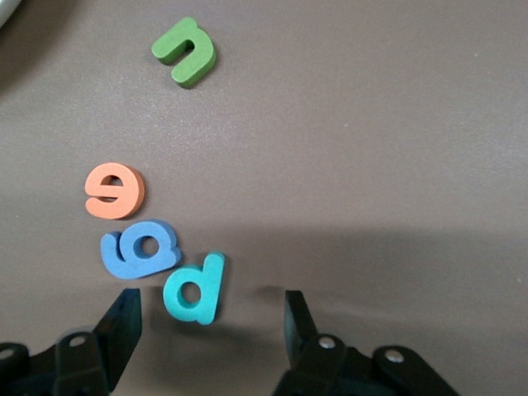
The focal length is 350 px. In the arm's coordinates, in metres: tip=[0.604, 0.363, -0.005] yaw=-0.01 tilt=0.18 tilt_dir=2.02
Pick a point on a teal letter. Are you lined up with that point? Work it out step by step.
Teal letter: at (206, 276)
Spot straight below the gripper: (215, 306)
Gap right in the picture ≈ -0.002 m
Gap up in the picture ≈ 0.016 m
Picture right, in the arm's axes = (cos(yaw), sin(yaw)) = (cos(-0.01), sin(-0.01)) = (1.000, -0.010)
Picture up, in the arm's axes = (-sin(yaw), cos(yaw)) = (0.010, 1.000)
Move = gap right × picture right + gap up × picture up = -0.002 × (1.000, -0.010) + 0.016 × (0.010, 1.000) = (-0.002, 0.016) m
New position = tip + move = (0.604, 0.363) + (-0.002, 0.016) = (0.602, 0.379) m
Length of the move = √((-0.002)² + 0.016²) = 0.016 m
Lined up (within 0.02 m)? 0.016 < 0.02, so yes
